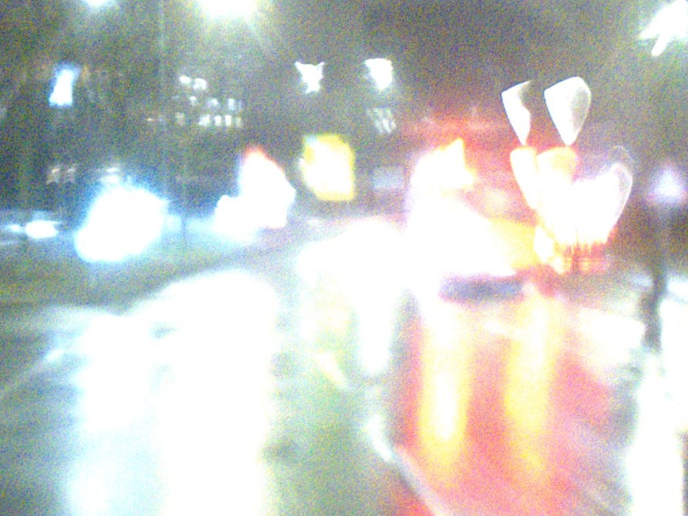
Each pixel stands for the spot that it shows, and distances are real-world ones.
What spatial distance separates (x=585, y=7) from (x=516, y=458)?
2071cm

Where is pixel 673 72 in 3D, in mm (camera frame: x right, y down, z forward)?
(6844, -3697, 24923)

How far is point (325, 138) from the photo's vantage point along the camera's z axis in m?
76.9

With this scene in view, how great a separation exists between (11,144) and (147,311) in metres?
4.52

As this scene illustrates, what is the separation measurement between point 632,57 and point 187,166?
26.7 m

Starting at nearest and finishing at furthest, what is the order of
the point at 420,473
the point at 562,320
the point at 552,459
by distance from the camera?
the point at 420,473 → the point at 552,459 → the point at 562,320

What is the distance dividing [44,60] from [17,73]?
0.67 m

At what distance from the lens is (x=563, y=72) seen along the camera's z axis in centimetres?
2574

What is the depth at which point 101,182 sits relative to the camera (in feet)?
80.2

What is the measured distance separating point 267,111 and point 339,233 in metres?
9.08

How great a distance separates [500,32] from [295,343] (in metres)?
42.6

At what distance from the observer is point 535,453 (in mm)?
8166

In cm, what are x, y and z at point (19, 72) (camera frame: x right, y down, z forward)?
(-704, -386, 2470)

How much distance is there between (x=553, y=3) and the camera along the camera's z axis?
2560cm

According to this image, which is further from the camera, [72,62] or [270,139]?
[270,139]

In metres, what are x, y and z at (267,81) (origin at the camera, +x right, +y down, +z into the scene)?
(-5.04, -11.10, 76.27)

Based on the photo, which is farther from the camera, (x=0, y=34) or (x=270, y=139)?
(x=270, y=139)

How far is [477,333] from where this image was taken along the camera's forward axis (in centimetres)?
2867

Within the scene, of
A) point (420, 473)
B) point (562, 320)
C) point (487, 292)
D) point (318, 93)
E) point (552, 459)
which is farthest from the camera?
point (318, 93)

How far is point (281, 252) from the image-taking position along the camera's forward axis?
7713cm

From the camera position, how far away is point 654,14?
25.4 m

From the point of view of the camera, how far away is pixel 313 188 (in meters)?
77.3

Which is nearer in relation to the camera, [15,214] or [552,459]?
[552,459]
